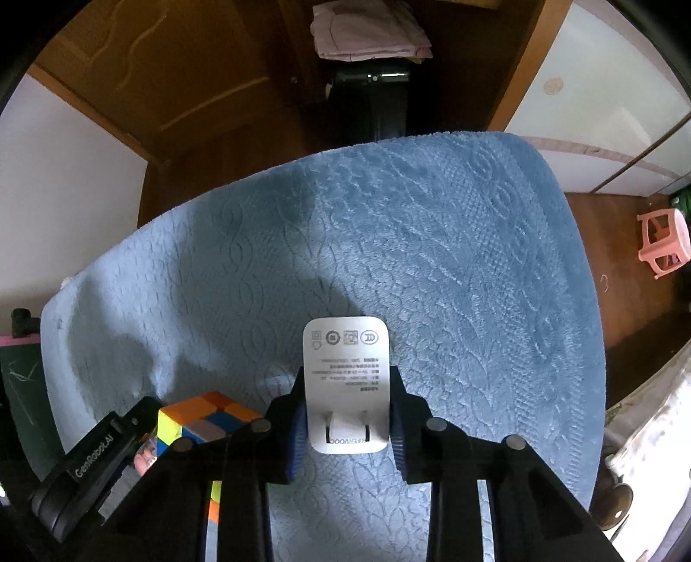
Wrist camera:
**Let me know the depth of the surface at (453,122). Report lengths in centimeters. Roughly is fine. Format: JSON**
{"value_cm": 49}

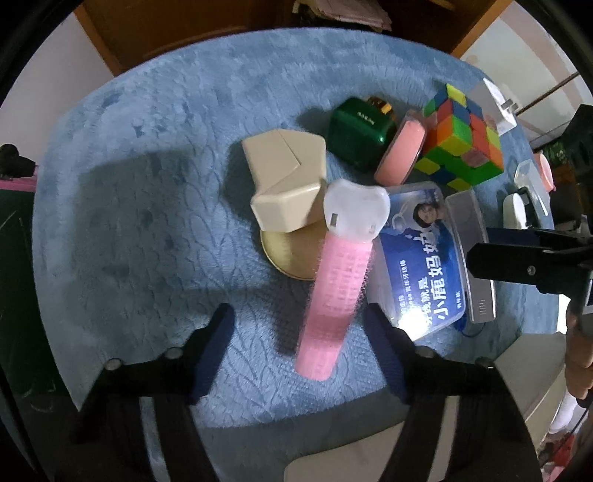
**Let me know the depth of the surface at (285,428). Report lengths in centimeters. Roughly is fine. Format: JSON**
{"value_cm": 12}

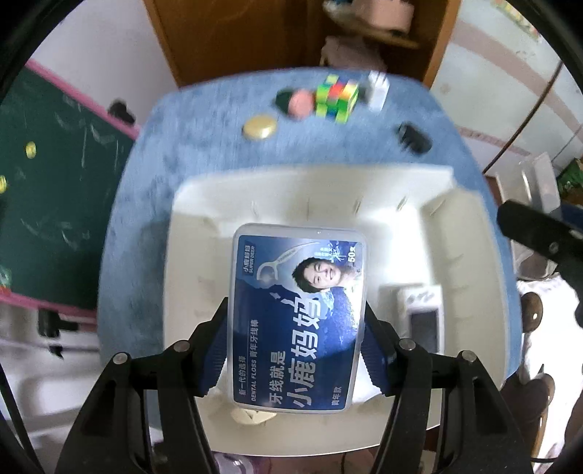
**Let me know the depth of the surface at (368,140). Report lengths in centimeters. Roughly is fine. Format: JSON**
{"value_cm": 30}

